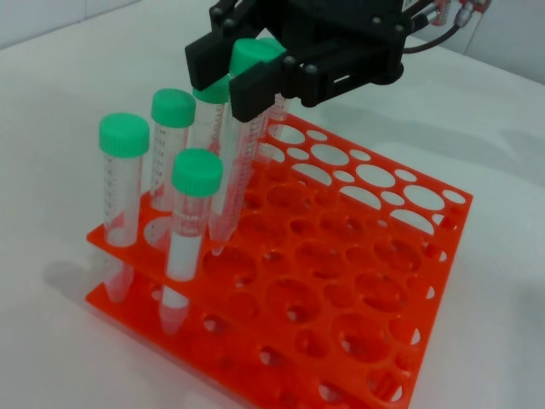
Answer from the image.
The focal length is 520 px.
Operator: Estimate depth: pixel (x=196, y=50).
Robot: Approx. 252mm.
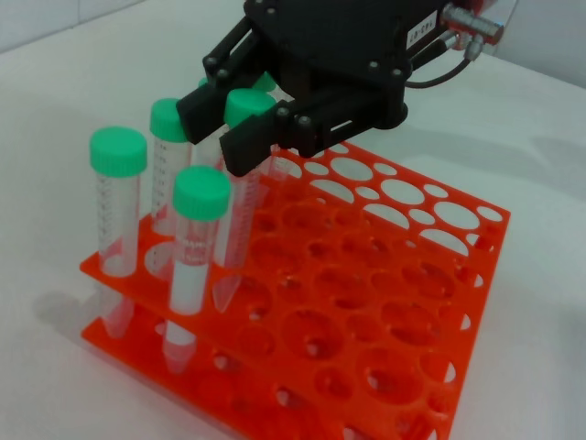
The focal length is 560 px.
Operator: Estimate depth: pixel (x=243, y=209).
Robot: Approx. 239mm.
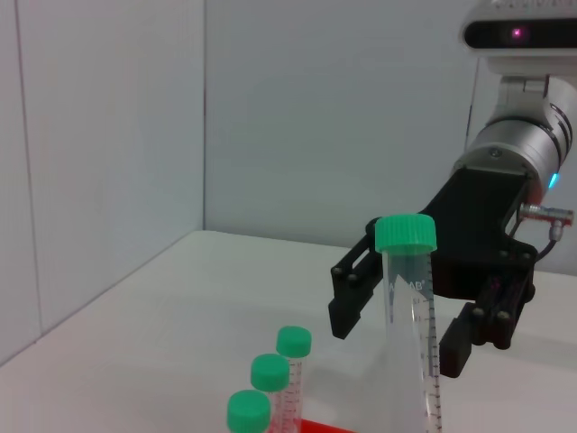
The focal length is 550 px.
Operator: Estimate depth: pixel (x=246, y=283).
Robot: Approx. 685mm.
